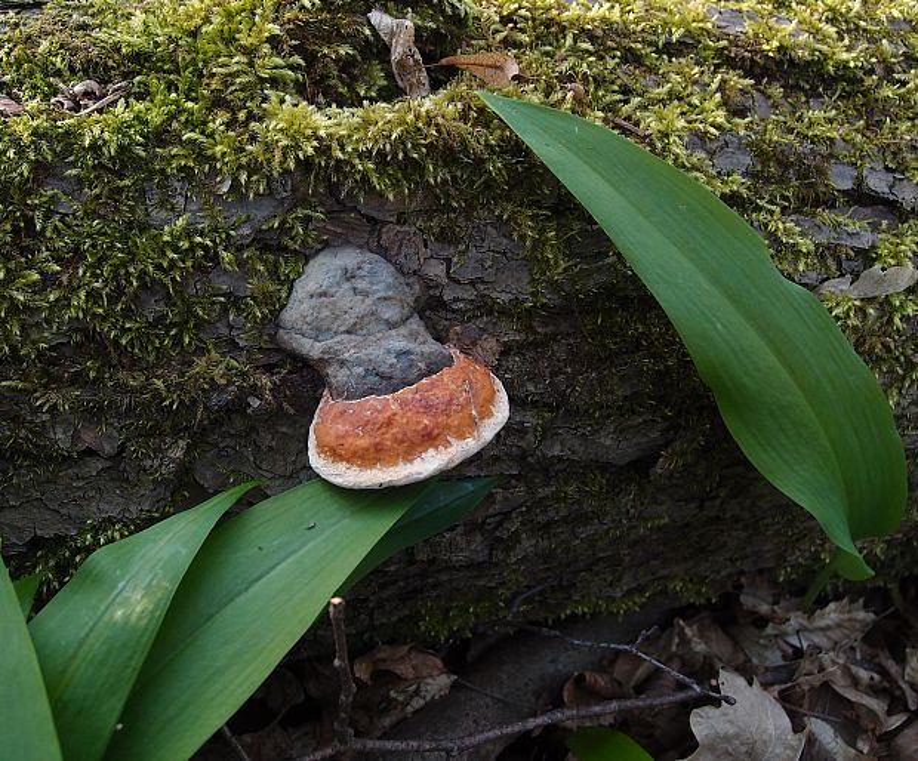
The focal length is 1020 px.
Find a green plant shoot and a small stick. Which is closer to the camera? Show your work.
Green plant shoot: at (739, 329), depth ≈ 34.2 cm
Small stick: at (502, 729), depth ≈ 39.6 cm
Compare the depths: 34.2 < 39.6
Answer: green plant shoot
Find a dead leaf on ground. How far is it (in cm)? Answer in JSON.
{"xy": [745, 726], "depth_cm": 41.9}
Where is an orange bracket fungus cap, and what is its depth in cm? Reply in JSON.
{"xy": [382, 378], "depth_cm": 34.9}
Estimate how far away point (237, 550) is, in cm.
33.4
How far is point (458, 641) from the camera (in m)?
0.49
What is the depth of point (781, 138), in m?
0.41
